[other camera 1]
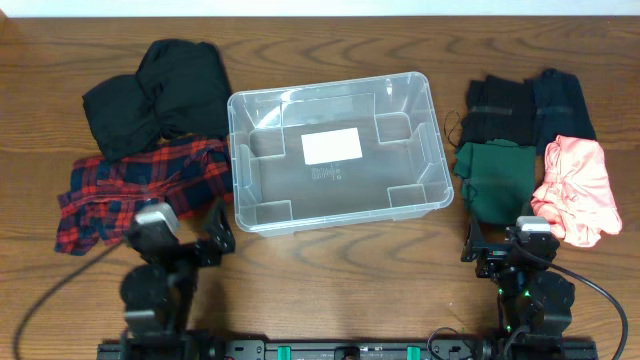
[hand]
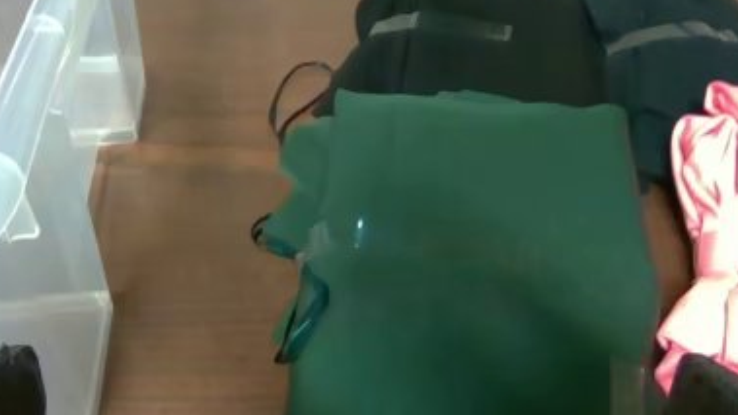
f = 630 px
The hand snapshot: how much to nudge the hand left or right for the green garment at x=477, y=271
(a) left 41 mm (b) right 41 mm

b

